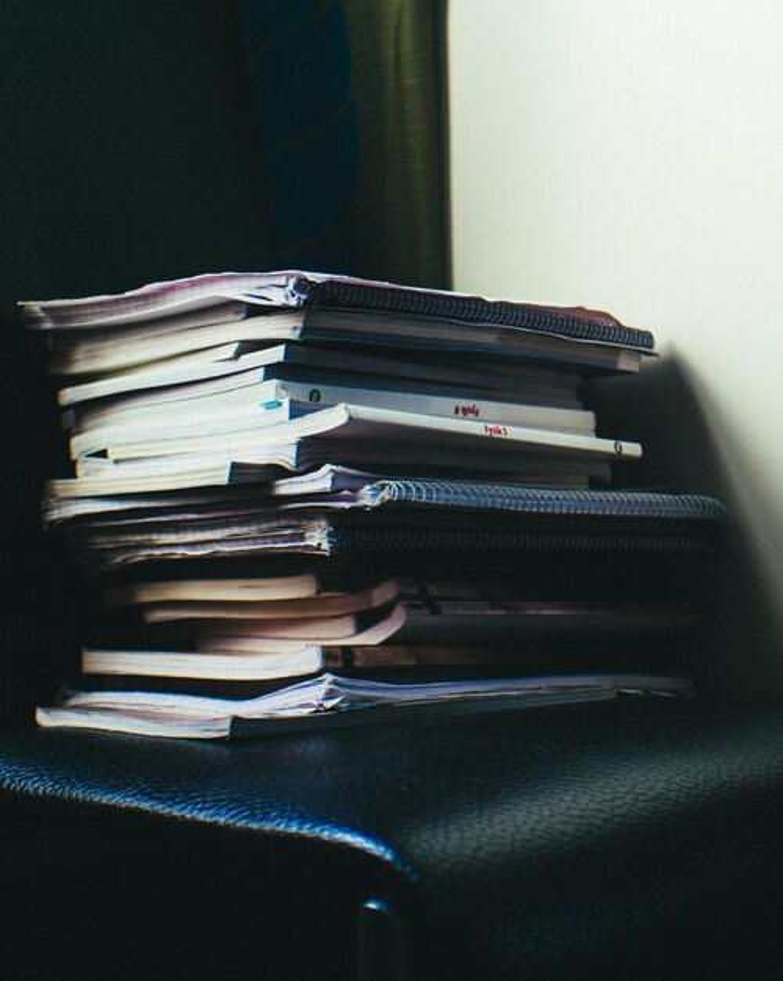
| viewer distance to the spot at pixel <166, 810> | 76.9 cm |
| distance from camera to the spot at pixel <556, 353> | 108.4 cm |
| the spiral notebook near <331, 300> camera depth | 96.0 cm |
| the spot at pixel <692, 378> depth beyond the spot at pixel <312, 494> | 18.9 cm |
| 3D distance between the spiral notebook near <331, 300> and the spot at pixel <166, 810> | 30.9 cm |
